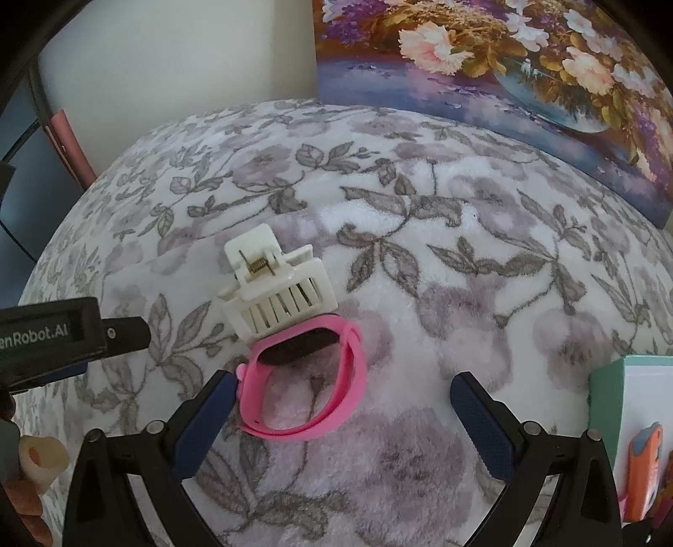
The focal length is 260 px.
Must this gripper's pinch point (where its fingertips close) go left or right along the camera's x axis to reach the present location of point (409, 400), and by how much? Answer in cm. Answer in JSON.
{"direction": "right", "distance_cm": 3.1}

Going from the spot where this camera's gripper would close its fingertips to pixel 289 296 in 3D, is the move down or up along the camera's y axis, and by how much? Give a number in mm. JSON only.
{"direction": "up", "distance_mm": 37}

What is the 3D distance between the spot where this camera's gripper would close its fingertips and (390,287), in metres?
0.050

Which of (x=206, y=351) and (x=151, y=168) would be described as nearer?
(x=206, y=351)

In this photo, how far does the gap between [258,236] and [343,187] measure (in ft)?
0.335

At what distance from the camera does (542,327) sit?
4.58 inches

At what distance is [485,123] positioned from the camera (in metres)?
0.229

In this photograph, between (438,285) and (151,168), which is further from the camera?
(151,168)

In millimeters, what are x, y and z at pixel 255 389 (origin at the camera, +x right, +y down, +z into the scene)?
(-40, 44, 112)

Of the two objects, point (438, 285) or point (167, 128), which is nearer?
point (438, 285)

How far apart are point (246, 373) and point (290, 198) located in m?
0.131

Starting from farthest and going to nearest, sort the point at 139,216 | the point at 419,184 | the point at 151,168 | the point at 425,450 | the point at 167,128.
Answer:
the point at 167,128 > the point at 151,168 > the point at 139,216 > the point at 419,184 > the point at 425,450

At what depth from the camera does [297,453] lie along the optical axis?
0.102 m

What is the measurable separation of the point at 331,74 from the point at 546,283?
345 millimetres

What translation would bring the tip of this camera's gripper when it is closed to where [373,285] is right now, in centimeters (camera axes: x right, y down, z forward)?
(1.7, -4.2, 1.1)

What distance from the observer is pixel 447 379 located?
11.2 centimetres

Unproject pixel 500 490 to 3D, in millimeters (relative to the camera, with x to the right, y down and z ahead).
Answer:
(77, 93, 80)

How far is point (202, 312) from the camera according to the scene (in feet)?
0.468

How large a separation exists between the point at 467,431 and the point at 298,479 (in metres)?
0.077

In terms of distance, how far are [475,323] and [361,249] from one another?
0.257 feet

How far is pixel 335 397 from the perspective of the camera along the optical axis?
103 mm

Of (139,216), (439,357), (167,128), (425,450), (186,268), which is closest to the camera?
(425,450)

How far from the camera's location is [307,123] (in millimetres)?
255

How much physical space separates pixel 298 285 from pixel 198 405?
2.65 inches

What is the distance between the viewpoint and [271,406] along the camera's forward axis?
113 millimetres

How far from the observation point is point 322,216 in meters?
0.166

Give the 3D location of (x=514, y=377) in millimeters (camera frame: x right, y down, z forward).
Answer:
(89, 42, 107)
